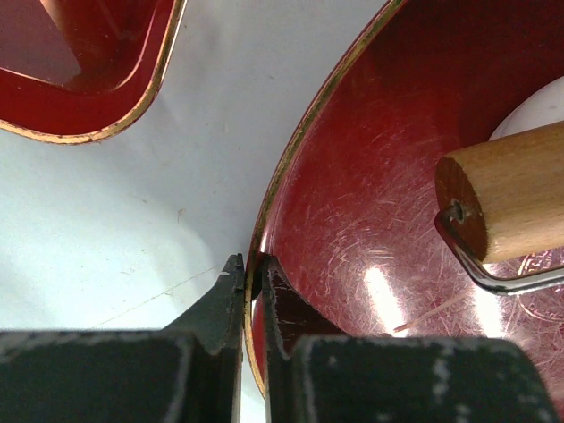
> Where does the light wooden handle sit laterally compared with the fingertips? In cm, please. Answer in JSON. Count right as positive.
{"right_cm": 6.4}
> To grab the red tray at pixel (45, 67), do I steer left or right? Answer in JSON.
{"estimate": "left"}
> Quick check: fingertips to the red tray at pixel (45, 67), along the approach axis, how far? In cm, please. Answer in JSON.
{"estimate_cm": 2.5}
